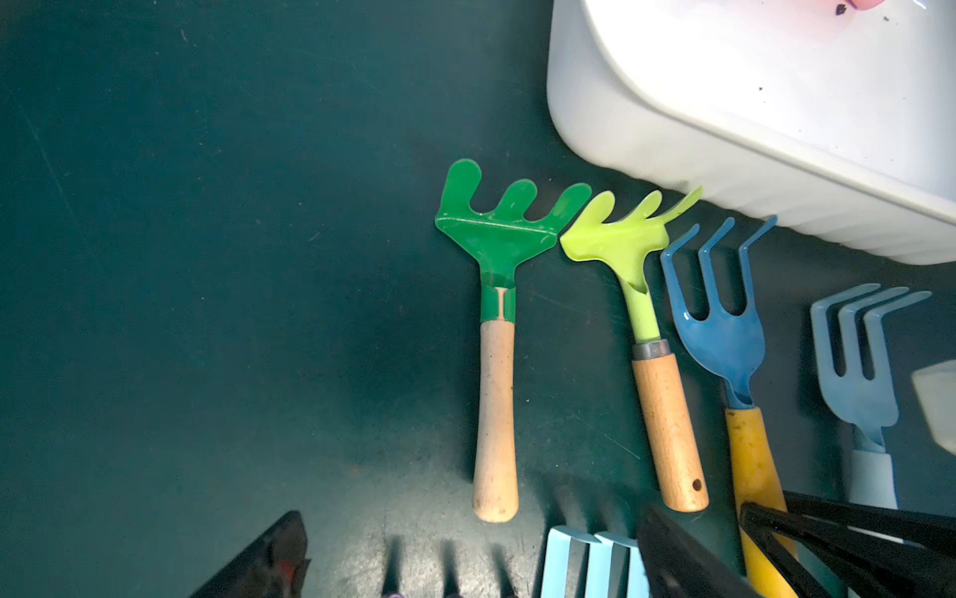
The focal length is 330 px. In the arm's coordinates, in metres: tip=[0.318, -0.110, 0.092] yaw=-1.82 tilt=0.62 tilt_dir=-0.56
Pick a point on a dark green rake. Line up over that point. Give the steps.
Dark green rake: at (497, 404)
Where the gripper would land: (439, 434)
Gap right in the picture: about 0.025 m
Gap up in the picture: about 0.016 m
Picture right, in the arm's axes = (cos(yaw), sin(yaw)) = (cos(-1.82), sin(-1.82)) = (-0.247, -0.969)
Picture up, in the arm's axes = (-sin(yaw), cos(yaw)) = (0.969, -0.247)
Move = gap right * picture right + gap up * picture up = 0.025 * (-0.247, -0.969) + 0.016 * (0.969, -0.247) = (0.009, -0.028) m
Target = tip + move = (0.318, -0.110) + (0.009, -0.028) = (0.327, -0.138) m
Length of the move = sqrt(0.009^2 + (-0.028)^2) = 0.029 m
Lined up to begin with (within 0.02 m)? 0.029 >= 0.02, so no
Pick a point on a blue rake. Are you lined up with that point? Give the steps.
Blue rake: at (725, 342)
Where the gripper would land: (439, 434)
Gap right in the picture: about 0.176 m
Gap up in the picture: about 0.045 m
Picture right, in the arm's axes = (cos(yaw), sin(yaw)) = (cos(-1.82), sin(-1.82)) = (-0.247, -0.969)
Picture up, in the arm's axes = (-sin(yaw), cos(yaw)) = (0.969, -0.247)
Move = gap right * picture right + gap up * picture up = 0.176 * (-0.247, -0.969) + 0.045 * (0.969, -0.247) = (0.000, -0.182) m
Target = tip + move = (0.318, -0.110) + (0.000, -0.182) = (0.318, -0.292) m
Length of the move = sqrt(0.000^2 + (-0.182)^2) = 0.182 m
Lined up (within 0.02 m)? 0.182 >= 0.02, so no
